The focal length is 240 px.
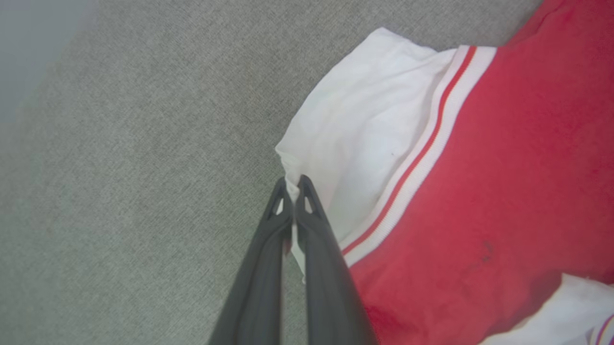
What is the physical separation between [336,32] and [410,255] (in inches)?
5.50

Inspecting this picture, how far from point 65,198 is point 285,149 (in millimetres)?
161

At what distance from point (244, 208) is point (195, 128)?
0.059 m

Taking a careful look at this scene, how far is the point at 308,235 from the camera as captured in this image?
0.076m

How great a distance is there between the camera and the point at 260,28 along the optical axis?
0.469 ft

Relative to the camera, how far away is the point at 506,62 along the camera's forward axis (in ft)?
0.437

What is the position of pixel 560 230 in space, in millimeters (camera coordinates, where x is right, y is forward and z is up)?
(153, 133, -40)

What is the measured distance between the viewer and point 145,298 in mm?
151

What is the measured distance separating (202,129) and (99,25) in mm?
113

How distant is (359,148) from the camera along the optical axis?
5.36 inches

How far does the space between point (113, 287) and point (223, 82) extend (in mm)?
158

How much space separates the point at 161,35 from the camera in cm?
15.0

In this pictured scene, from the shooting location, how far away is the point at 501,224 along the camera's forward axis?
136 millimetres

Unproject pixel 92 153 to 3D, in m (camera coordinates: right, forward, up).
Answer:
(-0.146, 0.153, 0.008)

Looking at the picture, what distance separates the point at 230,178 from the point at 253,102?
4.9 cm

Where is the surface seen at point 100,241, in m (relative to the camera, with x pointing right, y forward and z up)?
(-0.141, 0.153, -0.052)

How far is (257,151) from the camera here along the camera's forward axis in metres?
0.143

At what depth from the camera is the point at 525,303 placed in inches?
5.43
